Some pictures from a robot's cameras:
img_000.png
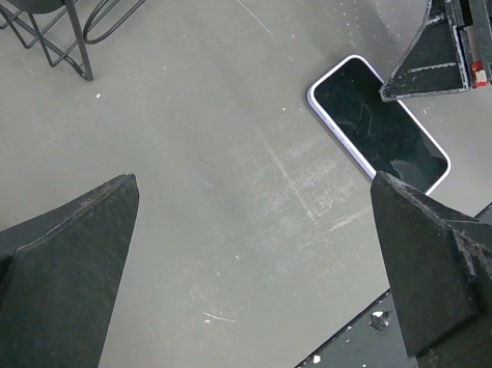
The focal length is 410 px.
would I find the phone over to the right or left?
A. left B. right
B
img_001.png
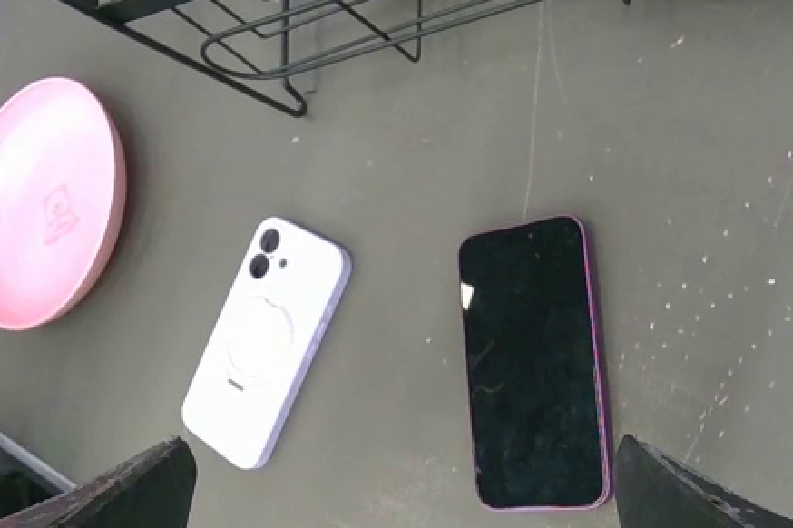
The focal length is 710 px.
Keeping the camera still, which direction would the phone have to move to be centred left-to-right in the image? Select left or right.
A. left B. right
A
